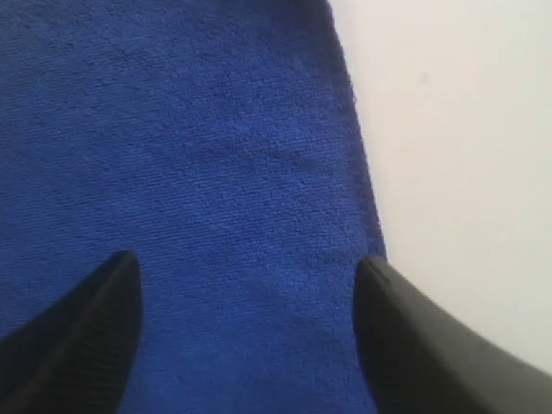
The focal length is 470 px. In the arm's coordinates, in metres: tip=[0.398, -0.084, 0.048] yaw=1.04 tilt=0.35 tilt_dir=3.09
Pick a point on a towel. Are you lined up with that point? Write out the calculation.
Towel: at (153, 128)
Going straight down, the gripper lands at: (262, 254)
Offset right in the picture ≈ -0.039 m
Offset up in the picture ≈ 0.042 m
Picture right, in the arm's axes = (cos(yaw), sin(yaw)) = (cos(1.04), sin(1.04)) = (0.506, 0.862)
Picture up, in the arm's axes = (-sin(yaw), cos(yaw)) = (-0.862, 0.506)
Move = offset right * picture right + offset up * picture up = -0.039 * (0.506, 0.862) + 0.042 * (-0.862, 0.506) = (-0.056, -0.012) m
Target = tip + move = (0.398, -0.084) + (-0.056, -0.012) = (0.342, -0.096) m
Distance to move = sqrt((-0.056)^2 + (-0.012)^2) = 0.057 m
Lined up (within 0.02 m)? 0.057 >= 0.02, so no
